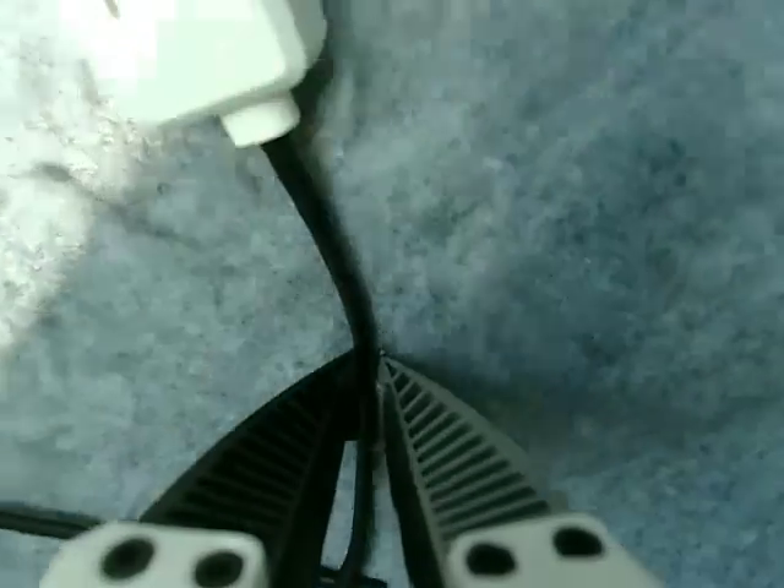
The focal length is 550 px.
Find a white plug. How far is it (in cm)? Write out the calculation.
Location: (180, 61)
Opposite edges: (96, 73), (304, 73)
Apparent size = 304 - 96 = 208 px
Real size ≈ 3.3 cm
Depth = focal length * real size / apparent size = 550 * 3.3 / 208 = 8.7 cm
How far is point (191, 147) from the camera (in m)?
0.09
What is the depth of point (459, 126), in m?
0.09
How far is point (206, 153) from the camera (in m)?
0.09
